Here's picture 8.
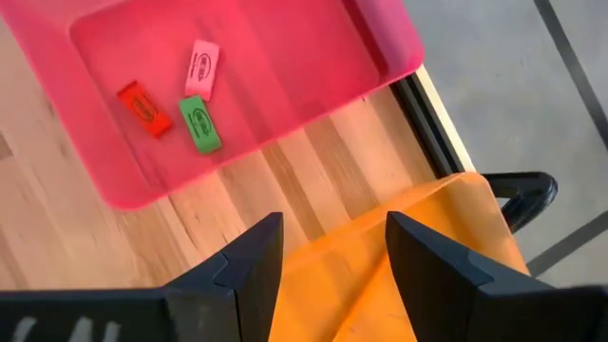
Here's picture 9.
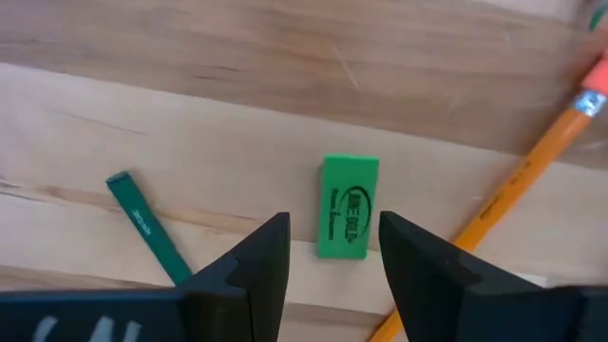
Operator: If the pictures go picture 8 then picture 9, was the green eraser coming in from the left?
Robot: yes
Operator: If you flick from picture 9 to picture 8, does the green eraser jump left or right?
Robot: left
